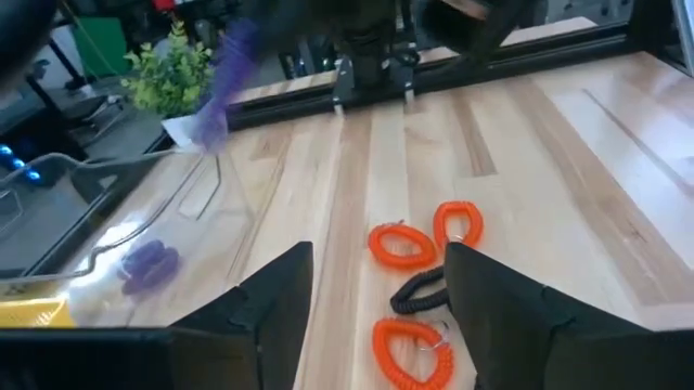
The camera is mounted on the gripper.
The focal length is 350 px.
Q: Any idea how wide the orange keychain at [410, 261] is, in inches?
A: Just about 2.2 inches.
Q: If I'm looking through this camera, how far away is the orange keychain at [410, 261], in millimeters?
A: The camera is 287 millimeters from the orange keychain at [410, 261].
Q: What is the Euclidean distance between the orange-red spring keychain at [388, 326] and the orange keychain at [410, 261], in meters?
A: It's about 0.060 meters.
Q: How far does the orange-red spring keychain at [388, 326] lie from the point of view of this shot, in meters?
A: It's roughly 0.247 meters from the lens.
